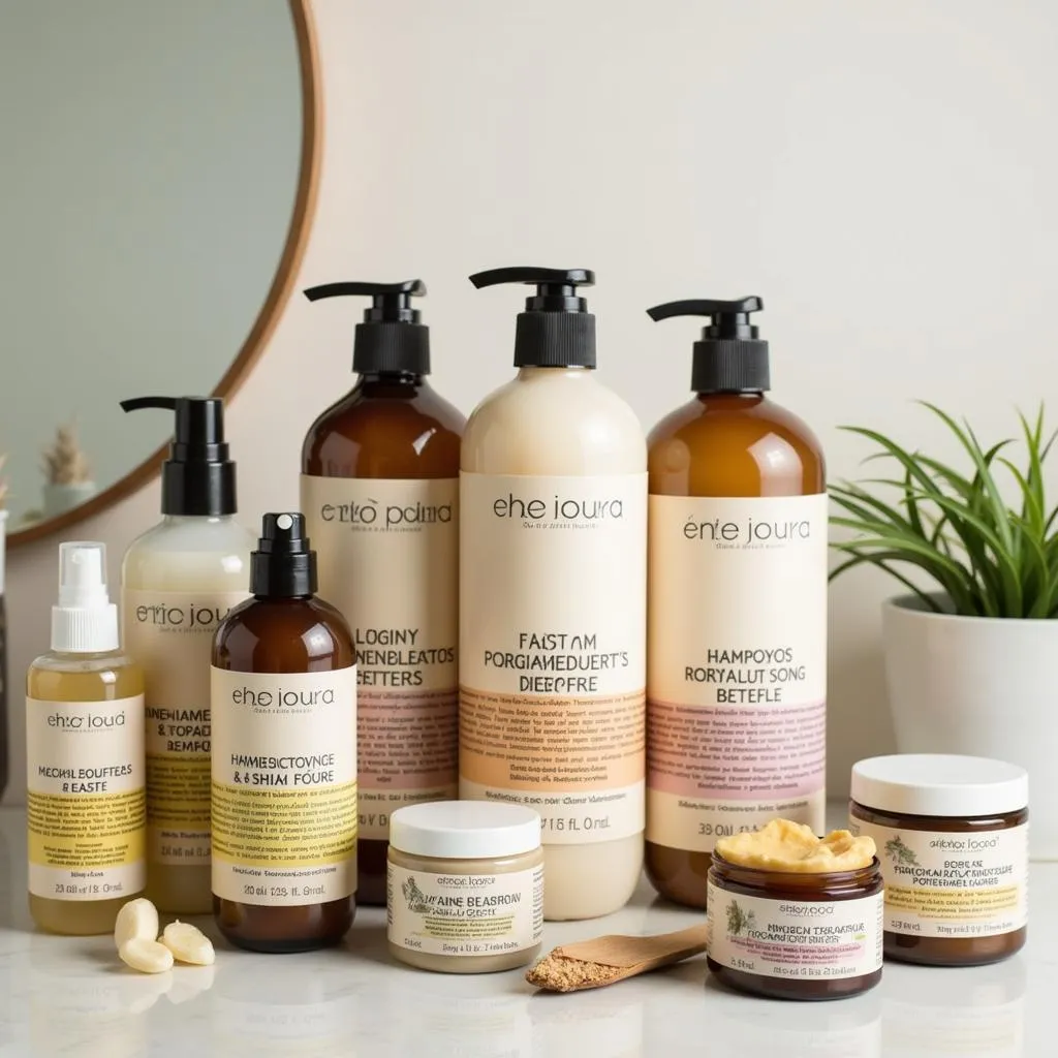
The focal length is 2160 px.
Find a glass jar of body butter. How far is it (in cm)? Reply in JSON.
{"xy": [946, 852], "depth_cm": 81.5}
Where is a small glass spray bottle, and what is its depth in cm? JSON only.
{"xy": [86, 758], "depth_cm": 84.6}
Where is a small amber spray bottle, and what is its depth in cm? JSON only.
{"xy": [283, 755], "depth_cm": 82.3}
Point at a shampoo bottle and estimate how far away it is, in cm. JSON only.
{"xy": [555, 601], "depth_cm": 85.4}
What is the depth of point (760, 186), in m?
1.034
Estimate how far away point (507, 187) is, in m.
1.032
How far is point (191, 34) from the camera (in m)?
1.017
